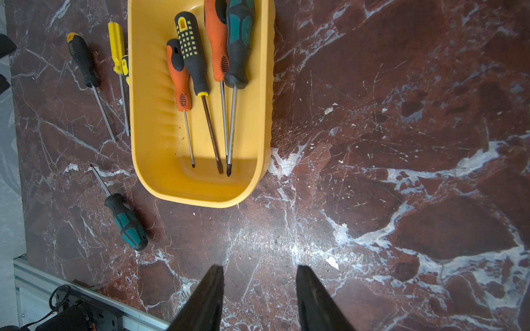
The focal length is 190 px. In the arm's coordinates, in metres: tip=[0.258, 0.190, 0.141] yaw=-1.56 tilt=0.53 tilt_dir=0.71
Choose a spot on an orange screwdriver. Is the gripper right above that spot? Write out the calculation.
Orange screwdriver: pixel (179, 74)
Going straight down, the gripper lands at: (300, 204)
Offset right in the image ≈ -0.153 m
Offset up in the image ≈ 0.151 m
Image right, in the arm's axes = (cos(yaw), sin(yaw)) = (cos(-1.56), sin(-1.56)) = (0.011, -1.000)
Image up, in the arm's axes = (-sin(yaw), cos(yaw)) = (1.000, 0.011)
Move = offset right × image right + offset up × image up = -0.153 × (0.011, -1.000) + 0.151 × (1.000, 0.011) = (0.149, 0.155) m
Goal = tip + move = (0.258, 0.190) + (0.149, 0.155) = (0.407, 0.345) m
Distance to move = √(0.149² + 0.155²) = 0.215 m
Lined up (within 0.02 m)? 0.215 ≥ 0.02, so no
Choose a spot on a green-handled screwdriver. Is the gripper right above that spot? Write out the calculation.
Green-handled screwdriver: pixel (131, 228)
Going straight down, the gripper lands at: (300, 204)
Offset right in the image ≈ -0.257 m
Offset up in the image ≈ -0.054 m
Image right, in the arm's axes = (cos(yaw), sin(yaw)) = (cos(-1.56), sin(-1.56)) = (0.011, -1.000)
Image up, in the arm's axes = (-sin(yaw), cos(yaw)) = (1.000, 0.011)
Move = offset right × image right + offset up × image up = -0.257 × (0.011, -1.000) + (-0.054) × (1.000, 0.011) = (-0.057, 0.256) m
Goal = tip + move = (0.258, 0.190) + (-0.057, 0.256) = (0.201, 0.446) m
Distance to move = √((-0.057)² + 0.256²) = 0.262 m
Lined up (within 0.02 m)? 0.262 ≥ 0.02, so no
